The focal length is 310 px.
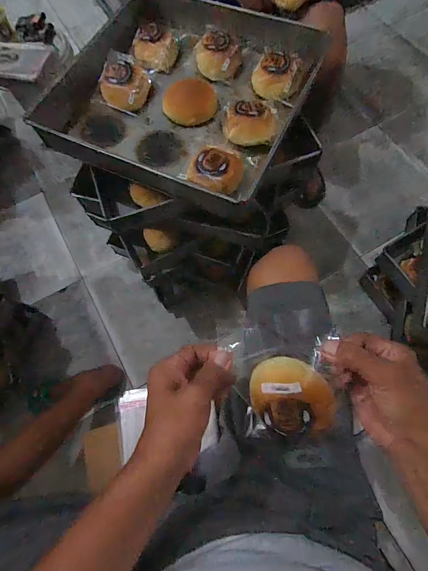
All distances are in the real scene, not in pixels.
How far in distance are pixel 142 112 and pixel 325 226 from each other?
68.0cm

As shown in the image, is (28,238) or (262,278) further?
(28,238)

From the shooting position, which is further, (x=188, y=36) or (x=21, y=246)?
(x=21, y=246)

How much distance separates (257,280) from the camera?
1.518 ft

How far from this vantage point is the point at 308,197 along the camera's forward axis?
1.04 m

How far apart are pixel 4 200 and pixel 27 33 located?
1.805 feet

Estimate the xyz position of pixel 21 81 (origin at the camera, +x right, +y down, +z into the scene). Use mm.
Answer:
(-574, -611, 939)

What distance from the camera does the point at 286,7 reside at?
2.425 feet

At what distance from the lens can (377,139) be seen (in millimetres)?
1177

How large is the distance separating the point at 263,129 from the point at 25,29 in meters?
1.04

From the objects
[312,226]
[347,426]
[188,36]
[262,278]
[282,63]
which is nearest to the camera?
[347,426]

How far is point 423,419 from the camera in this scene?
291 mm

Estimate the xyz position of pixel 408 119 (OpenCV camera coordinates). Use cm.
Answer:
(72.4, -61.8, 117.1)

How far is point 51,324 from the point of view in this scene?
38.11 inches

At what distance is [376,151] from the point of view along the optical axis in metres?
1.16

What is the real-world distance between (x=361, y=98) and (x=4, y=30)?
1303 mm

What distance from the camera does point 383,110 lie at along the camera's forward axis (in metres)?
1.24

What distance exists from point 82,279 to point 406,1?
205.2 centimetres

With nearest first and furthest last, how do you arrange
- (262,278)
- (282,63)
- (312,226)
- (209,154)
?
(262,278) → (209,154) → (282,63) → (312,226)

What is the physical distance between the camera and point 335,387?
13.32 inches

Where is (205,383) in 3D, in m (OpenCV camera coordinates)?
(-0.008, 0.098, 0.313)

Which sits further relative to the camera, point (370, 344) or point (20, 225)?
point (20, 225)

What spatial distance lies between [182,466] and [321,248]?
0.89 m
